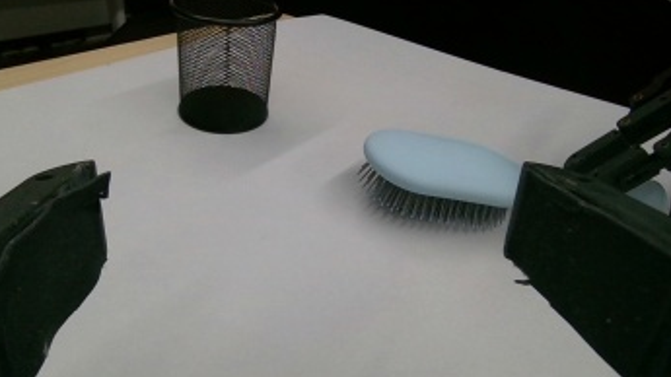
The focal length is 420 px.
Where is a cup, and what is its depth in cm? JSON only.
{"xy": [230, 78], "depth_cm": 33.5}
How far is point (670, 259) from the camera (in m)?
0.059
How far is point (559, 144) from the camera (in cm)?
41.9
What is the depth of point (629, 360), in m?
0.065
